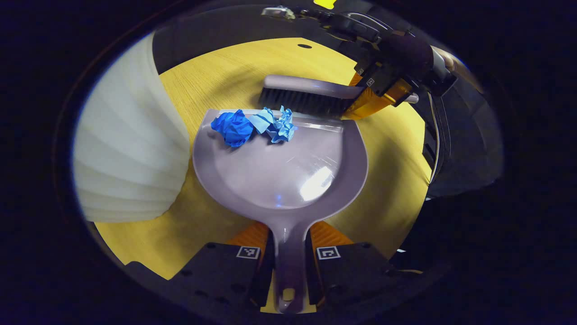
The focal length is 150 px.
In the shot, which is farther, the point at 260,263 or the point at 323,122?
the point at 323,122

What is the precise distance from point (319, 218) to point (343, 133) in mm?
141

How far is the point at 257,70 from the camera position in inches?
9.53

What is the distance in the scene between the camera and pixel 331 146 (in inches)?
7.41

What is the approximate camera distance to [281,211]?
14.7 centimetres

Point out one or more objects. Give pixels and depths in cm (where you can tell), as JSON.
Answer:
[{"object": "white ribbed garbage bin", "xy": [126, 144]}, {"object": "mauve dustpan", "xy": [279, 167], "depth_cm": 17.3}, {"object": "broom", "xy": [306, 97], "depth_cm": 18.6}, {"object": "yellow table", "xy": [212, 81]}]

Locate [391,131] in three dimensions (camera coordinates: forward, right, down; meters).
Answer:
(0.257, 0.233, -0.088)

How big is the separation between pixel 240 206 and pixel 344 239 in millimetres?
103

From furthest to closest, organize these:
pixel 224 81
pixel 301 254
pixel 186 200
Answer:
pixel 224 81
pixel 186 200
pixel 301 254

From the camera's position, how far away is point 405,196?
0.221m

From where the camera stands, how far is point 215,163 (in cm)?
15.6

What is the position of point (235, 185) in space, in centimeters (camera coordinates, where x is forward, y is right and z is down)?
(15.6, -6.0, 2.6)

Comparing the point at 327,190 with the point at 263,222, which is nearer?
the point at 263,222

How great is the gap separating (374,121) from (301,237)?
28.6 centimetres

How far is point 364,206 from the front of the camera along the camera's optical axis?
0.201 m

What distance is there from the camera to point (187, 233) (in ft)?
0.481

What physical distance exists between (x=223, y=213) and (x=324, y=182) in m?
0.137

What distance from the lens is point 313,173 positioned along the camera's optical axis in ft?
0.574
